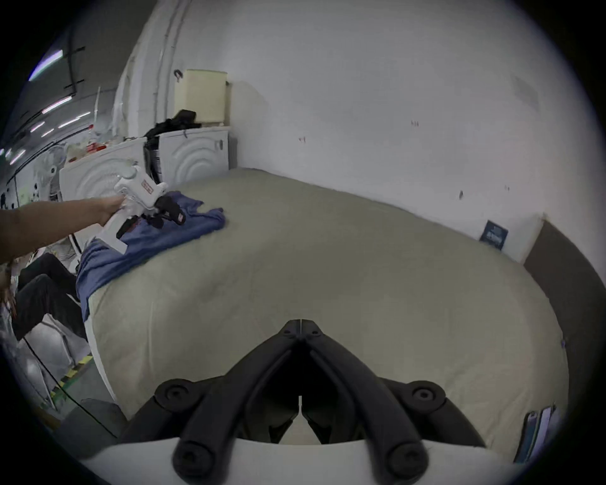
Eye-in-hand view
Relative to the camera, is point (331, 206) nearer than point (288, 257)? nope
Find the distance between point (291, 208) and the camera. approximately 65.3 cm
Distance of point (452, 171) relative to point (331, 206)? approximately 67.9 cm
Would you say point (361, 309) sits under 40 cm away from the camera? yep
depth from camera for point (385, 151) approximately 80.6 cm
